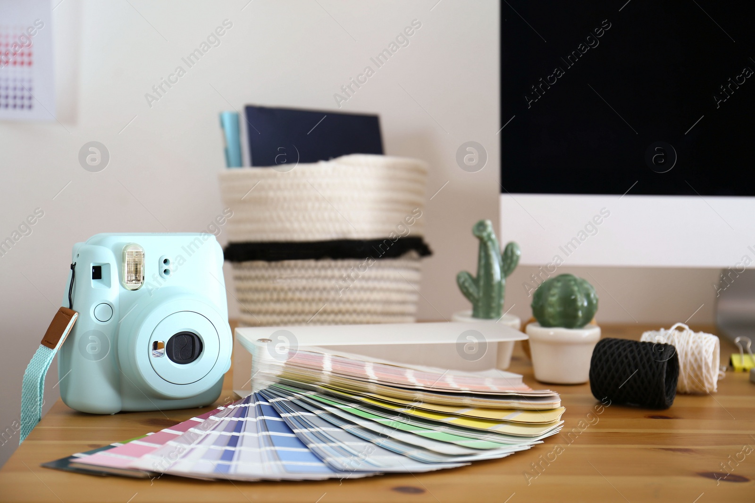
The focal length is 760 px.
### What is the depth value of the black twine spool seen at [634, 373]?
0.556 m

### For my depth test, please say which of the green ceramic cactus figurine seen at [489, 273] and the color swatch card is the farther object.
The green ceramic cactus figurine

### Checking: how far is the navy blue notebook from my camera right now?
0.820 m

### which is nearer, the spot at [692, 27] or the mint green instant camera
The mint green instant camera

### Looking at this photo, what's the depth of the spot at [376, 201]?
0.760 m

